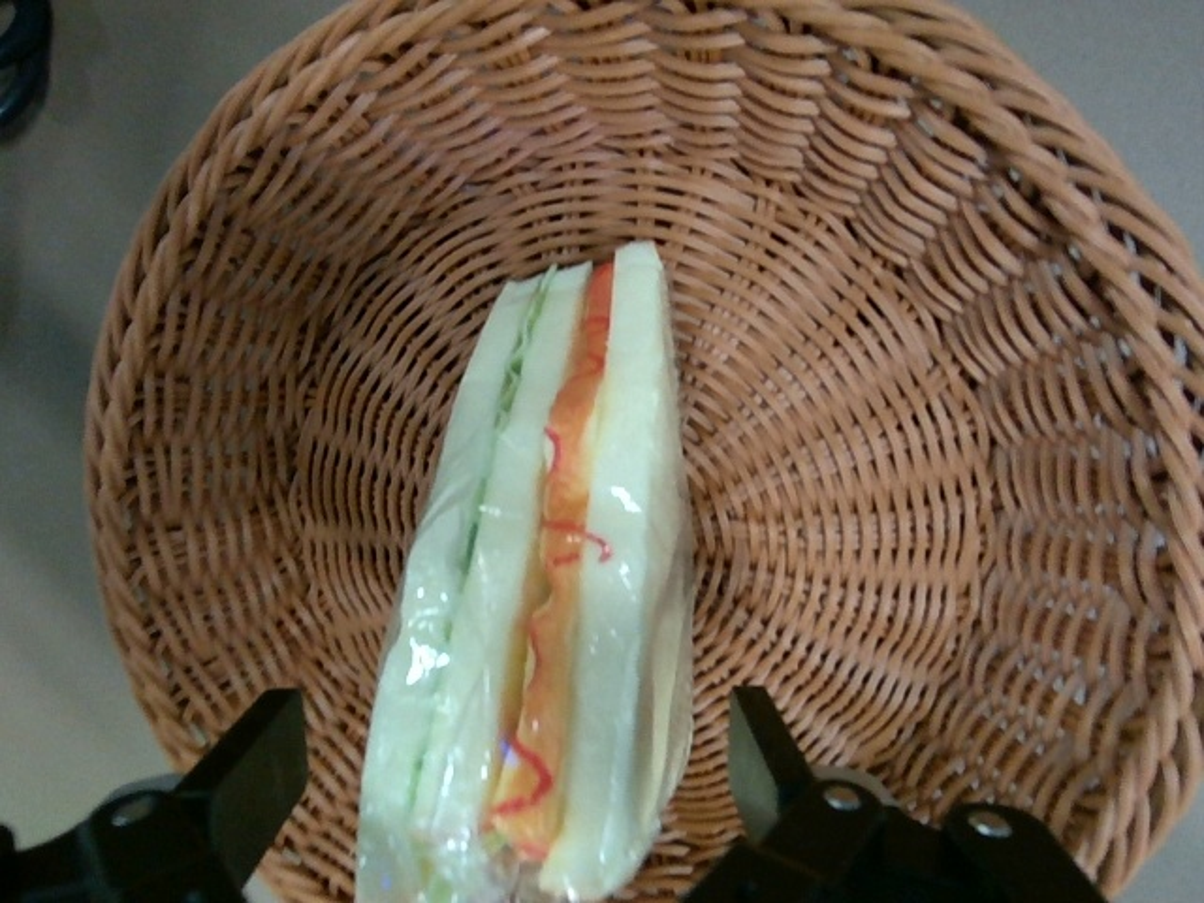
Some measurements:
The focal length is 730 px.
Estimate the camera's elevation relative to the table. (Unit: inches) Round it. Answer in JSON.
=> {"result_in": 9}
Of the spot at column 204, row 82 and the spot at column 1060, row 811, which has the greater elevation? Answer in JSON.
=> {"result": "spot at column 1060, row 811"}
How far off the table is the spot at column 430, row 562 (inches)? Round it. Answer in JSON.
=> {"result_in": 4}
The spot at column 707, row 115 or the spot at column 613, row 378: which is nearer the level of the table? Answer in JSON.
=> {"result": "spot at column 707, row 115"}
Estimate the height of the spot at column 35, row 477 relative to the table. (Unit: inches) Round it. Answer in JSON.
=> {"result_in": 0}
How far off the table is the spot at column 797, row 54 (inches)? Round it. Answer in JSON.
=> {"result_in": 2}
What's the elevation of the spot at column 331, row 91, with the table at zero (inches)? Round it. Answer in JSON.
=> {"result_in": 2}
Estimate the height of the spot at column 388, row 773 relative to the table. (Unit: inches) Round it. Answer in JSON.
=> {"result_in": 5}
